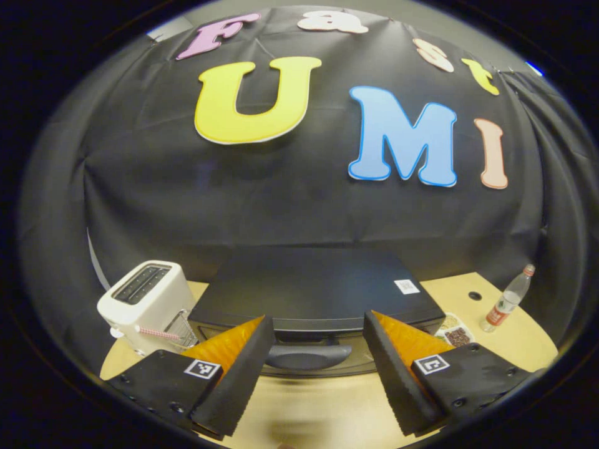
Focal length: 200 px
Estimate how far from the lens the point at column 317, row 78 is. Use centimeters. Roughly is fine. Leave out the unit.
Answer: 41
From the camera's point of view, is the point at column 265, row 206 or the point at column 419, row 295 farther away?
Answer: point at column 265, row 206
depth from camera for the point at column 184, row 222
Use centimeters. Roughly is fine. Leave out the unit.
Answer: 50
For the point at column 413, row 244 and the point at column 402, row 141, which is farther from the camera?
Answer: point at column 413, row 244
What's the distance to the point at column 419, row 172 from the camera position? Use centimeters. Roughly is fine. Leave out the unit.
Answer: 47
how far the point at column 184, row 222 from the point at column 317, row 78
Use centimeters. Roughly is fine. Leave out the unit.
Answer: 59
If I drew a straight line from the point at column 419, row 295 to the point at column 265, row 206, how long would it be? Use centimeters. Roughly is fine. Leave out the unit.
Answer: 40
